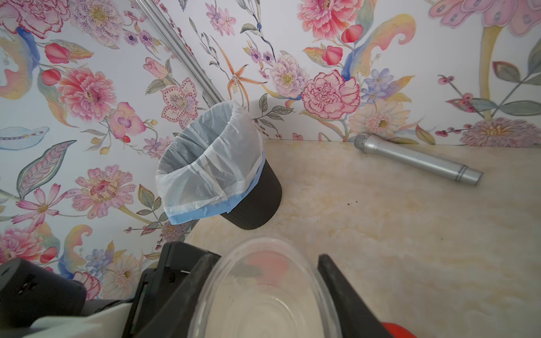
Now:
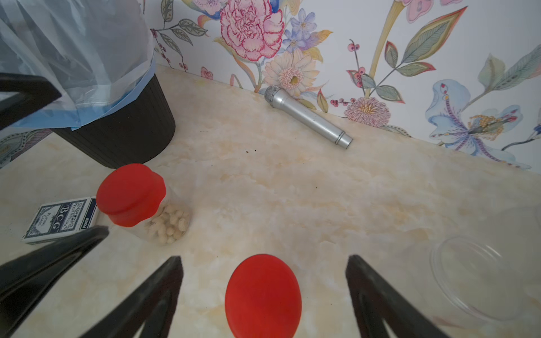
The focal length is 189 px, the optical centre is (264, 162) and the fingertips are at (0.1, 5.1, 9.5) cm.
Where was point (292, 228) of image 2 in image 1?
[420, 289]
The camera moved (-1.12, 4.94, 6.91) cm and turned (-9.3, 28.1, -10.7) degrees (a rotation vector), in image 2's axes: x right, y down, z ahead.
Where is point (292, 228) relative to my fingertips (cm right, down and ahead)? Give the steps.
Same point in image 1: (420, 289)
Lens distortion: small, but non-square pixels can throw off triangulation
Estimated depth ≈ 32.1 cm
Right of the camera ≈ 4.8 cm
Down from the camera ≈ 10.4 cm
From the fingertips = (right, down, depth) - fingertips = (4.8, 10.4, 32.1) - (0.1, 5.1, 9.5) = (4.7, 5.3, 22.6) cm
Would closing now pinch that exact spot? no
